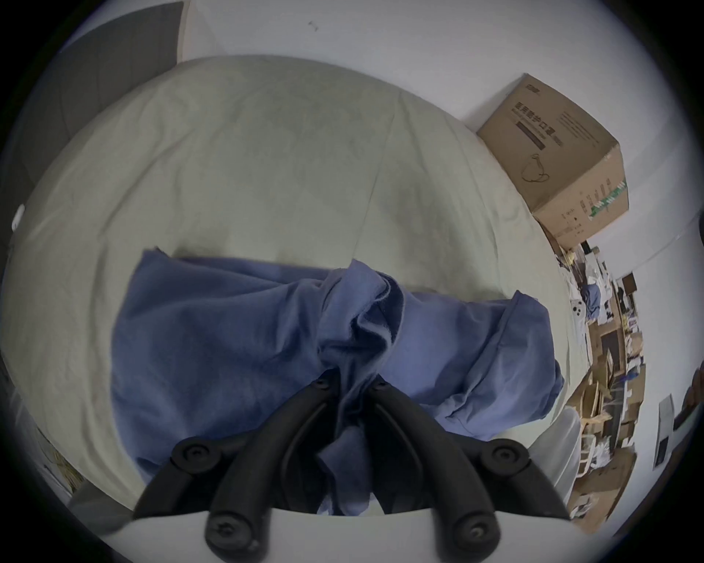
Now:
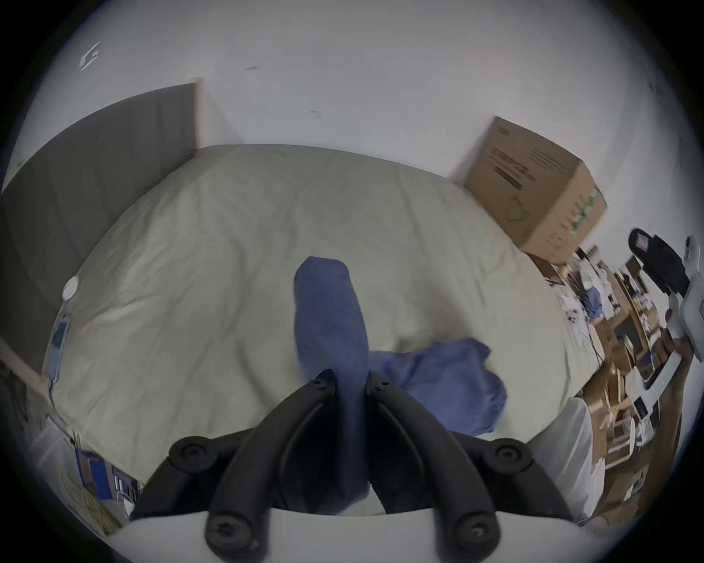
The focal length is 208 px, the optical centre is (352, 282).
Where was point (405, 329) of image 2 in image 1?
[372, 256]
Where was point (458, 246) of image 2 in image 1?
[467, 177]
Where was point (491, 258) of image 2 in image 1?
[504, 206]
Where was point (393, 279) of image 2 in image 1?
[368, 180]
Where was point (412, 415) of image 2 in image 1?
on the gripper
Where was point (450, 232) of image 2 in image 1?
[457, 161]
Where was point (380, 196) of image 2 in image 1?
[374, 103]
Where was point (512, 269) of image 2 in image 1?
[525, 228]
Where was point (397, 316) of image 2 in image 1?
[362, 232]
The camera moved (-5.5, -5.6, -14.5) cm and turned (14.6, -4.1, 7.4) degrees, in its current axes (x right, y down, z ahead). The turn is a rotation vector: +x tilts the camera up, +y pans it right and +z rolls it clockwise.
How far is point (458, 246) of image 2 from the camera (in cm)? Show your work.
Same point in image 1: (467, 177)
Lens distortion: too large to triangulate
Estimated depth ≈ 54.1 cm
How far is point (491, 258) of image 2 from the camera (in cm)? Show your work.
Same point in image 1: (504, 206)
Lens distortion: too large to triangulate
Estimated depth ≈ 56.2 cm
